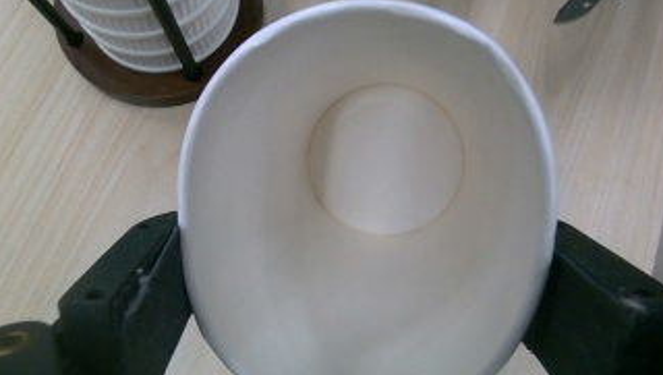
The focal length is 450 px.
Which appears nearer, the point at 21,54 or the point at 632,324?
the point at 632,324

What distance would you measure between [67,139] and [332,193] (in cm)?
16.2

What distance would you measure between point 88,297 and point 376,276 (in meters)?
0.069

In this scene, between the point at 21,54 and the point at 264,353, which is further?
the point at 21,54

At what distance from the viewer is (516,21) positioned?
259 mm

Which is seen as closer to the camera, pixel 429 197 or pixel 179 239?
pixel 179 239

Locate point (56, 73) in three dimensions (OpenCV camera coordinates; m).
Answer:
(-0.144, -0.060, 0.228)

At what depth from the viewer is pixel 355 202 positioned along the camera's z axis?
0.434ft

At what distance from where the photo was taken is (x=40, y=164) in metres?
0.216

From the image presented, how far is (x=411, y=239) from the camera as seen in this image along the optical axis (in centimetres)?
12.8

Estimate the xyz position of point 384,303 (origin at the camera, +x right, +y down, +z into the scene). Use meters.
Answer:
(0.012, 0.027, 0.103)

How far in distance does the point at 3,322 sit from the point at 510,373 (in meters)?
0.239

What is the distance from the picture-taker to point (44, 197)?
21.2 centimetres

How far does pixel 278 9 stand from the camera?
0.249 m

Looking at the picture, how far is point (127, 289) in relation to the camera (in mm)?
67

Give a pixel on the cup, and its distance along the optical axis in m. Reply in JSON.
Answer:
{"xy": [367, 210], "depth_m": 0.133}

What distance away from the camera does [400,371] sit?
8.8 centimetres

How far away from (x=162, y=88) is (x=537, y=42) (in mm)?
202
